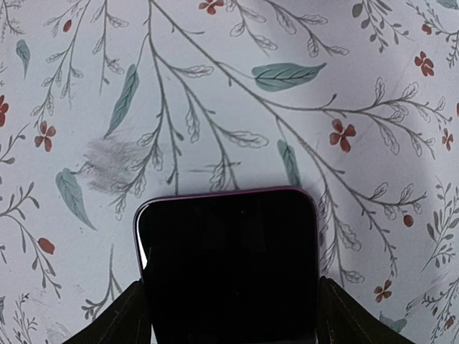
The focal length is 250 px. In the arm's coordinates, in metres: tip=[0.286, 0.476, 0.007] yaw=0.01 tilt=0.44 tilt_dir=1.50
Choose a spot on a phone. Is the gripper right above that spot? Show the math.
Phone: pixel (228, 261)
Spot straight below the gripper: (233, 295)
Error right in the picture ≈ -0.002 m
Error up in the picture ≈ 0.017 m
Picture right, in the arm's axes = (cos(yaw), sin(yaw)) = (cos(0.01), sin(0.01)) = (1.000, 0.010)
Picture up, in the arm's axes = (-sin(yaw), cos(yaw)) = (-0.010, 1.000)
Move = error right × picture right + error up × picture up = -0.002 × (1.000, 0.010) + 0.017 × (-0.010, 1.000) = (-0.002, 0.017) m
Target = tip + move = (0.286, 0.476) + (-0.002, 0.017) = (0.284, 0.493) m
Length of the move = √((-0.002)² + 0.017²) = 0.017 m
Lined up (within 0.02 m)? 0.017 < 0.02, so yes
